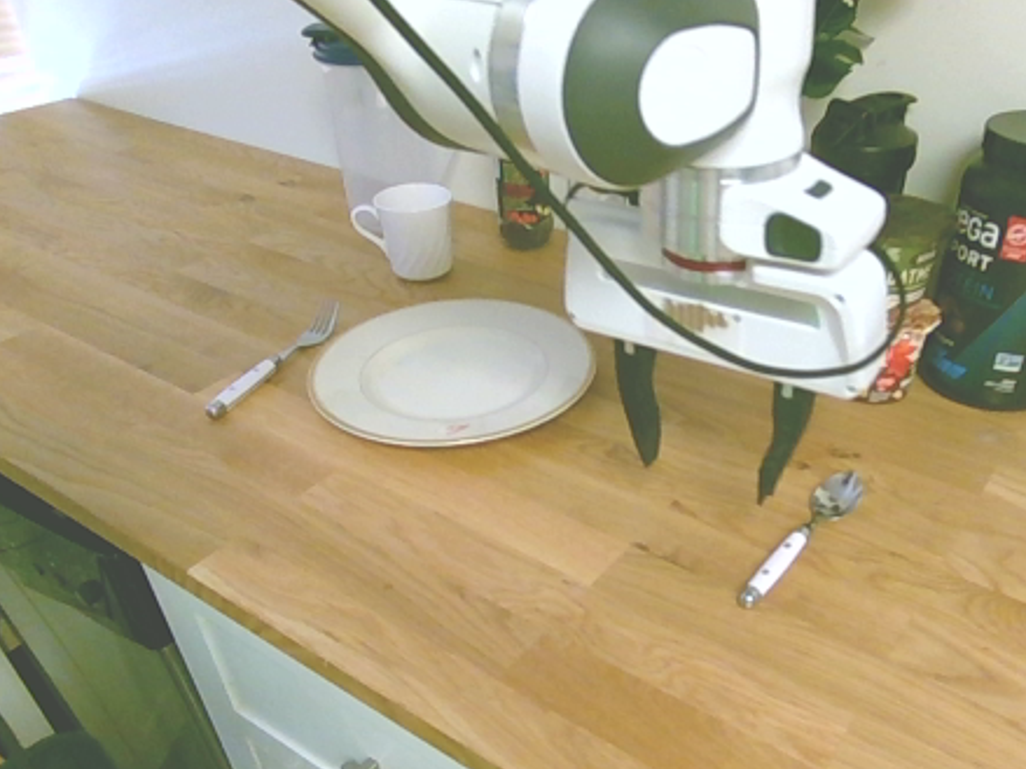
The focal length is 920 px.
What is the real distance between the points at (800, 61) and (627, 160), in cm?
12.0
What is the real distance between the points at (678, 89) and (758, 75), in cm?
5.0
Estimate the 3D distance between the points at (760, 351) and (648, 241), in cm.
8.9
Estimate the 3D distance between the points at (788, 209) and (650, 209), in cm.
7.5
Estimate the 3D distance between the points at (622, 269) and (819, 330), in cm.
12.6
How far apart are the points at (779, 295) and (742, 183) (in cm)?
6.9
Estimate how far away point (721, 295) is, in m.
0.522
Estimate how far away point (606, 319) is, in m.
0.573
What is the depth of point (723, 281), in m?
0.516
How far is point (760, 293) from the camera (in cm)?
50.7
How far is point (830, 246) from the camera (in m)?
0.452
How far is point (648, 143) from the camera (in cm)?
37.7
